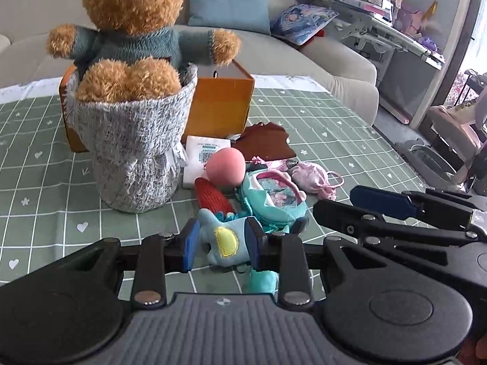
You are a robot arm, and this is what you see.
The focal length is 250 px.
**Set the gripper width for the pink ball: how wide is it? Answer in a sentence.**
It's about 52 millimeters across.

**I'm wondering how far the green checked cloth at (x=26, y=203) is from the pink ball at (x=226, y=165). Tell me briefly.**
Around 281 millimeters.

